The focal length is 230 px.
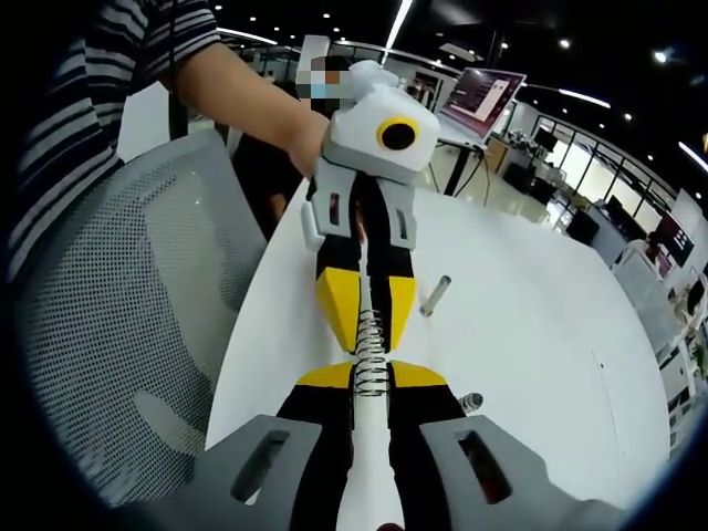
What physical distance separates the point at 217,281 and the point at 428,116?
0.816 feet

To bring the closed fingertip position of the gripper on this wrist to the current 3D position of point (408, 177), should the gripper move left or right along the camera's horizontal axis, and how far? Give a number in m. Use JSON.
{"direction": "right", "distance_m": 0.031}

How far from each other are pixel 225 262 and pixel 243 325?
7.6 cm

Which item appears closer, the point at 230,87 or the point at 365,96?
the point at 365,96

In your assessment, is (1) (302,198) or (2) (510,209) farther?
(2) (510,209)

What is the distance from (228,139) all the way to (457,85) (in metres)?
0.97

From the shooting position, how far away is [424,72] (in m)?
3.75

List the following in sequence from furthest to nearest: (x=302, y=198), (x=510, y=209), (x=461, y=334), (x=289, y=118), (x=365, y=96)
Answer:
(x=510, y=209), (x=302, y=198), (x=461, y=334), (x=289, y=118), (x=365, y=96)

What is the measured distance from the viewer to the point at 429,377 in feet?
0.28

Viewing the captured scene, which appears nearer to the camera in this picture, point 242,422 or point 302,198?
point 242,422

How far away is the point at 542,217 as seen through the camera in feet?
10.40

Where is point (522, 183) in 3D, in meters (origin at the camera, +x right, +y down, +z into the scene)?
(3.190, -1.587, 3.713)

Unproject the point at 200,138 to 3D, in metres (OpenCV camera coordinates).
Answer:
(-0.169, -0.128, 0.175)

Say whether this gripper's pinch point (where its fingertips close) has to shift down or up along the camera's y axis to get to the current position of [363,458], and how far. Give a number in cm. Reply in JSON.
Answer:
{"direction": "down", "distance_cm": 9.7}

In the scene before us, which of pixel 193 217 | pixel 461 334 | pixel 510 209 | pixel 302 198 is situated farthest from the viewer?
pixel 510 209

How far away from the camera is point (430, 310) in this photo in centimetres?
26.1

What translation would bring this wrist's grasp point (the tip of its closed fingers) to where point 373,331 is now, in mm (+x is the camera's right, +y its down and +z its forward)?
(2, -23, 3)

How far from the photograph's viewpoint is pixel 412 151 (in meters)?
0.15

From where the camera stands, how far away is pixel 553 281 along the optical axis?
15.35 inches

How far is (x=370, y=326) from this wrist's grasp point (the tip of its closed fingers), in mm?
25

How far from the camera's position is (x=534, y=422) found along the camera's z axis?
0.17 m

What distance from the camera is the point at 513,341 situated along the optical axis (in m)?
0.26

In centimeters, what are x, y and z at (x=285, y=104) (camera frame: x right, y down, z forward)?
(-8.3, -17.0, 20.1)

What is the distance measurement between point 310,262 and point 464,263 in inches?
9.53

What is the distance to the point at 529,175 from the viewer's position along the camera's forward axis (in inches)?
141.11

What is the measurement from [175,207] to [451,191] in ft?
2.78

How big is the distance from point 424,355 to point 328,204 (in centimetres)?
17.9
